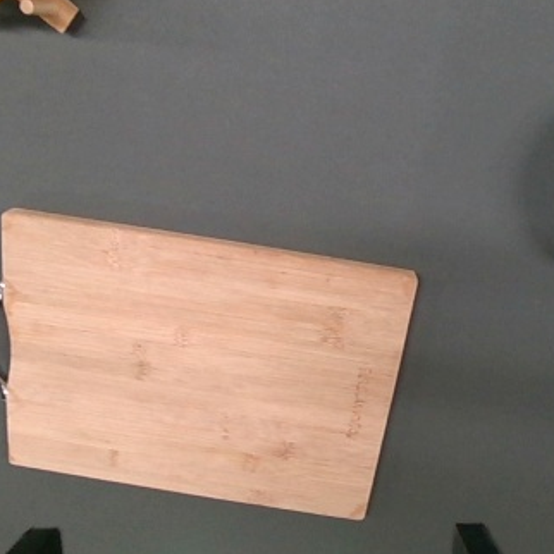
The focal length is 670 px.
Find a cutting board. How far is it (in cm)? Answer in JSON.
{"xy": [215, 369], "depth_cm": 55.8}
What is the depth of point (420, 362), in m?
0.56
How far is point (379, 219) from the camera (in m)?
0.52
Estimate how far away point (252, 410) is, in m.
0.57
